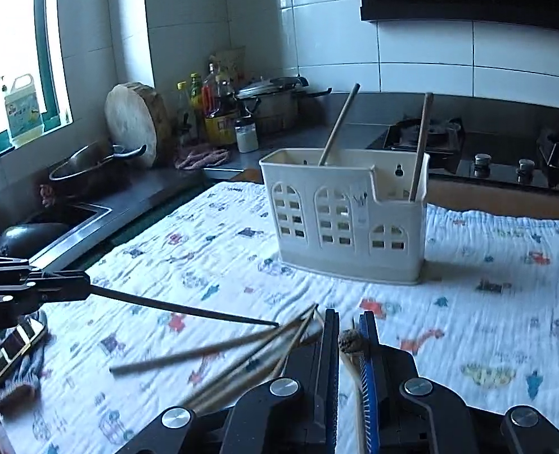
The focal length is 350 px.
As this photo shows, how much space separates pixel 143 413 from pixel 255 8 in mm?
1426

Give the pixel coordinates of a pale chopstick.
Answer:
(361, 443)

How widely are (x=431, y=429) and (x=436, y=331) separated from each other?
0.938 feet

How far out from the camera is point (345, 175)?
35.3cm

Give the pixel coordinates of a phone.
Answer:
(8, 352)

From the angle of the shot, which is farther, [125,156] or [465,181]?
[125,156]

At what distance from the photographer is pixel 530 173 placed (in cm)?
62.9

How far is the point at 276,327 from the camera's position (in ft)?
1.184

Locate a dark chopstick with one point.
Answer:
(177, 308)

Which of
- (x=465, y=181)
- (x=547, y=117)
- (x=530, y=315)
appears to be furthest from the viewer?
(x=547, y=117)

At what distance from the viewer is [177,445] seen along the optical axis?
0.200ft

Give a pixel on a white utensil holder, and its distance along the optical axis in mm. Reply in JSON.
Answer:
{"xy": [346, 217], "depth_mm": 380}

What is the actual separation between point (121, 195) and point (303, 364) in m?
0.976

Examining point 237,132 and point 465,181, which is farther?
point 237,132

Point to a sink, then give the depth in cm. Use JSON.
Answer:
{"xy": [64, 217], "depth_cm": 90.5}

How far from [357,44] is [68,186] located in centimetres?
107.6

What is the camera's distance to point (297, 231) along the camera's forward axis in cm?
43.0

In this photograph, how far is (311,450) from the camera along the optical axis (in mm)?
66

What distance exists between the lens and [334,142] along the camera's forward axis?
0.413 metres

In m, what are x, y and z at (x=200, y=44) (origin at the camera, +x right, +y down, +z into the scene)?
(-0.343, -0.717, 1.228)

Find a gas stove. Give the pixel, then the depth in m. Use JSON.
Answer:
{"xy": [508, 161], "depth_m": 0.728}

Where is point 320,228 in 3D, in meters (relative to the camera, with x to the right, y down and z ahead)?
(0.048, 0.001, 0.406)

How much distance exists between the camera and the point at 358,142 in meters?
1.005
